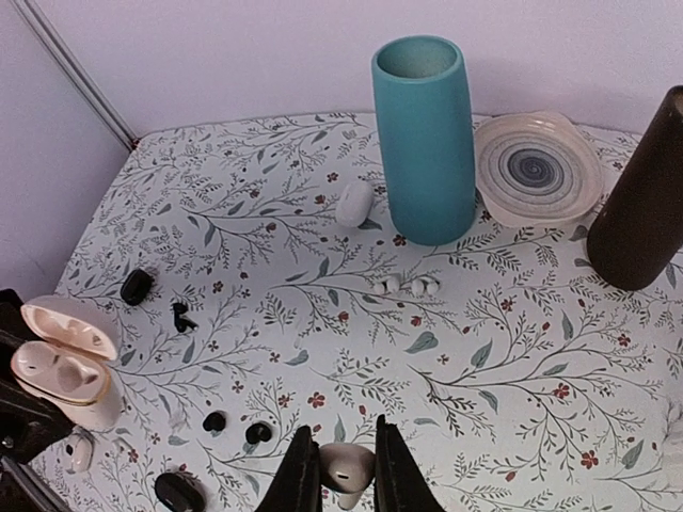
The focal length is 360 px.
Input: the surface at (274,172) or the surface at (430,270) nearer to camera
Answer in a sentence.
Output: Of the surface at (430,270) and the surface at (274,172), the one nearer the lens is the surface at (430,270).
Input: The surface at (536,88) or the surface at (425,187): which one is farther away from the camera? Answer in a sentence.
Output: Seen from the camera, of the surface at (536,88) and the surface at (425,187) the further one is the surface at (536,88).
Input: How far is the surface at (518,165) from me, looking through this camera? Give it in centimetres. Answer in a sentence.
Output: From the lens, the surface at (518,165) is about 41.7 cm away.
Input: Depth reading at the surface at (189,381)? Give it in centimetres. Answer in a sentence.
Output: In this image, the depth of the surface at (189,381) is roughly 38.9 cm.
